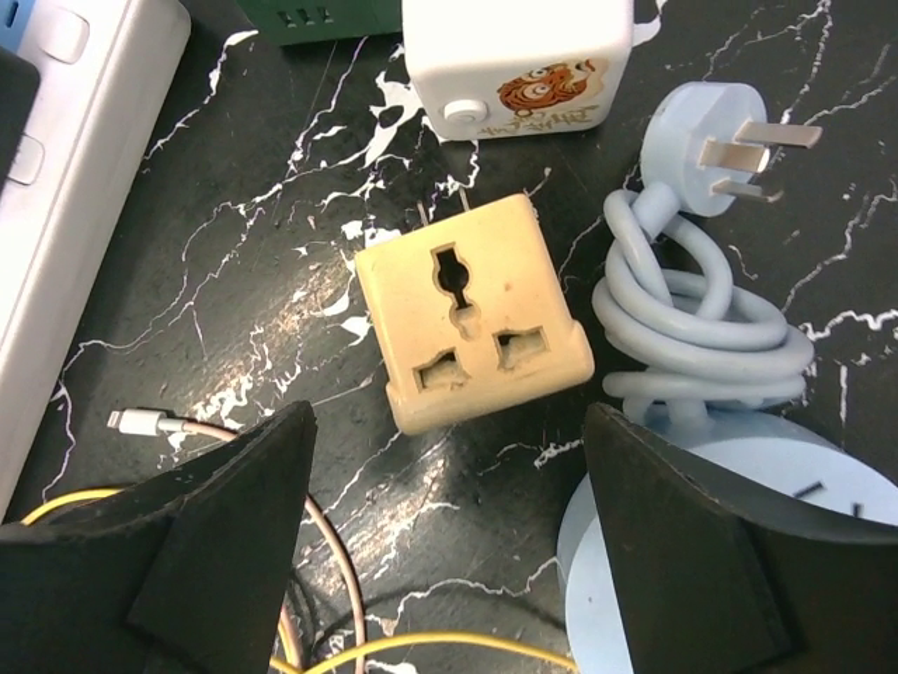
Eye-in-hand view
Q: If this photo were turned upside down, would the beige adapter located at column 479, row 333 show up to the right or left of the white power strip located at column 107, row 55?
A: left
Q: If the picture were mirrored horizontally, on which side of the white power strip located at column 107, row 55 would the beige adapter located at column 479, row 333 show up, left or right?
A: left
